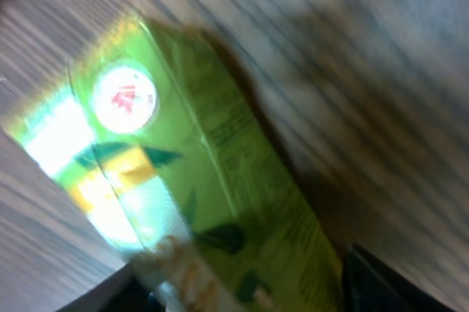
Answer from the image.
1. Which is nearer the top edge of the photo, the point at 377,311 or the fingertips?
The fingertips.
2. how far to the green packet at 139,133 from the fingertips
About 2.3 inches.
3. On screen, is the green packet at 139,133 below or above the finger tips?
Above.
